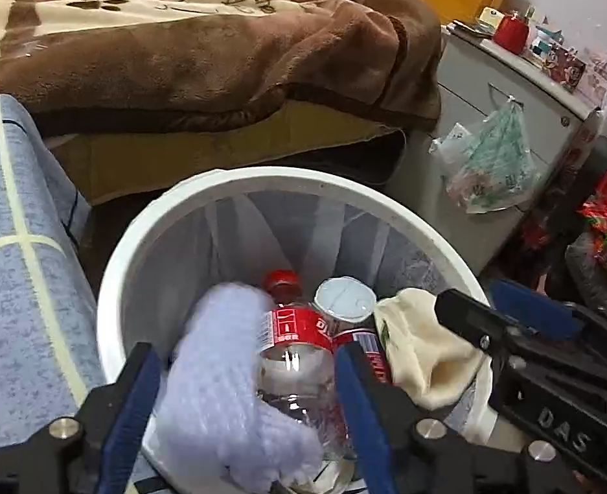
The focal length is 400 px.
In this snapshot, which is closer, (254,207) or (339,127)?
(254,207)

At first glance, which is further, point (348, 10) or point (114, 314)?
point (348, 10)

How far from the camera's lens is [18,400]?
0.13m

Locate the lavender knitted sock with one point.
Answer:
[224,385]

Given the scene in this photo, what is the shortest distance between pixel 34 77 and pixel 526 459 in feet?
1.93

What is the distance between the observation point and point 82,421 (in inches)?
2.80

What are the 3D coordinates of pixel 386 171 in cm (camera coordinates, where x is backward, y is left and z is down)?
(-114.8, -24.8, -22.0)

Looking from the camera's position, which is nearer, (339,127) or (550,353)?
(550,353)

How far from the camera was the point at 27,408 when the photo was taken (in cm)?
13.2

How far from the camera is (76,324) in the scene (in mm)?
172

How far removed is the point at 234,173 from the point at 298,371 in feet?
0.46

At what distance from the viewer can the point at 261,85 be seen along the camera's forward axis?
2.096 ft

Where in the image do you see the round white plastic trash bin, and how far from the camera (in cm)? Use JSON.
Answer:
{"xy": [120, 294], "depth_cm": 18.2}

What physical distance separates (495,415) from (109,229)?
614mm

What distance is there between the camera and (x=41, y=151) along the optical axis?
0.33 metres

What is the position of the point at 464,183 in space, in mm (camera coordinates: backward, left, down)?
(-873, -380, -147)

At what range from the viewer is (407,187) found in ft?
3.56

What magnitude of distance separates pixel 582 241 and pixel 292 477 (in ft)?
1.87

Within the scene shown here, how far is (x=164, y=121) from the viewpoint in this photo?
552 millimetres
